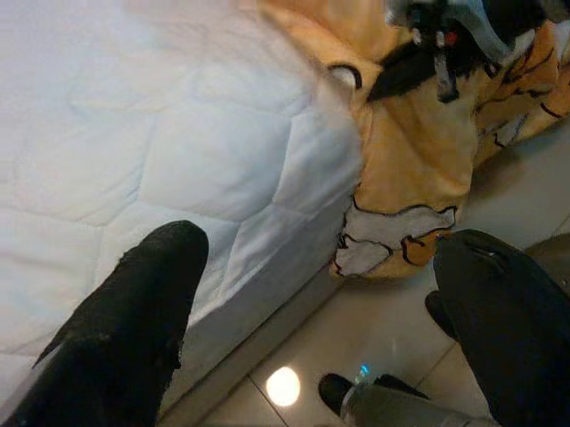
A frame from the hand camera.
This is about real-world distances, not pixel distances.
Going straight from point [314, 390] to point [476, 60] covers 68.7 cm.
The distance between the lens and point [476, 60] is 26.4 cm.
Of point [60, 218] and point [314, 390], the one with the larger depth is point [314, 390].
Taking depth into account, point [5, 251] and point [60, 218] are 4.6 cm apart.
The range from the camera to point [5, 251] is 28.4 cm.
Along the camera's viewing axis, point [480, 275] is 8.0 cm out.
